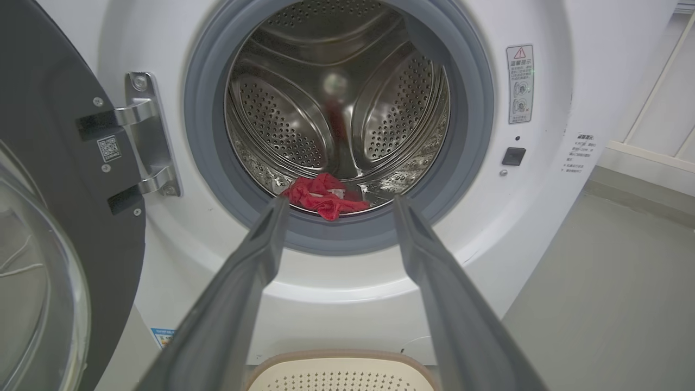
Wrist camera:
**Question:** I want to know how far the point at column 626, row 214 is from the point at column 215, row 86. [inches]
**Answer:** 63.7 inches.

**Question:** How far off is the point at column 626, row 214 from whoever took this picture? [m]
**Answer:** 1.120 metres.

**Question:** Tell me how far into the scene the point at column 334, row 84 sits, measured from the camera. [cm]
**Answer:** 63.8 centimetres.

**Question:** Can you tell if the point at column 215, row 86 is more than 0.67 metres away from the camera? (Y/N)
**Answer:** N.

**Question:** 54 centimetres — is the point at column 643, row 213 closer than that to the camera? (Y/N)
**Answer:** N.

